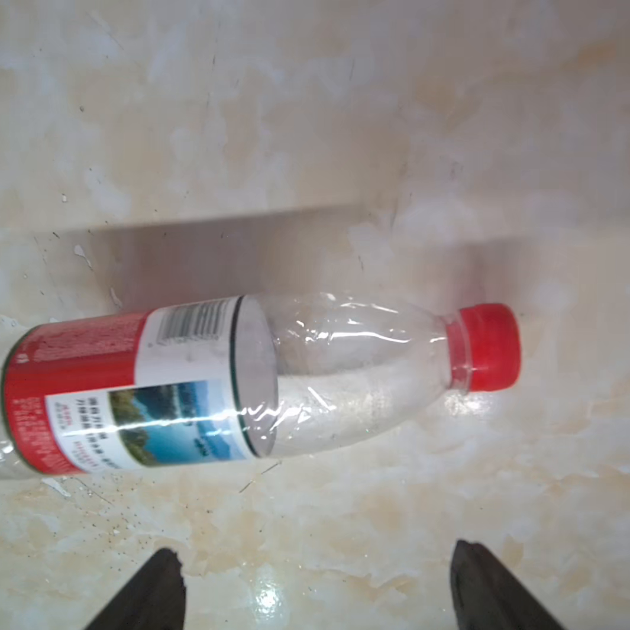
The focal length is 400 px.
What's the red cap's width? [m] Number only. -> 0.019
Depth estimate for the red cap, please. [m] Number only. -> 0.145
